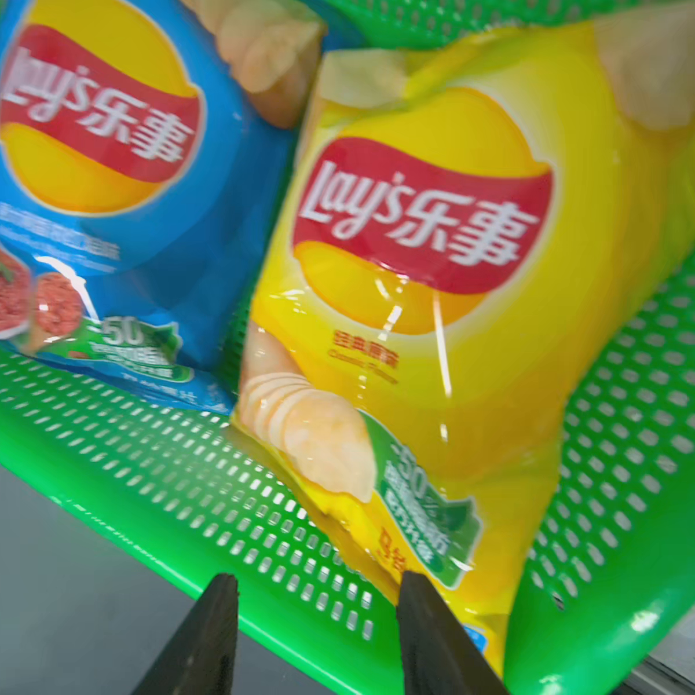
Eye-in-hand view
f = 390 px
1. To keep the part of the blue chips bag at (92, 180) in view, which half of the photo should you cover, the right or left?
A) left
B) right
B
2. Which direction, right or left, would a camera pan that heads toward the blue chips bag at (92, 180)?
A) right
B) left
B
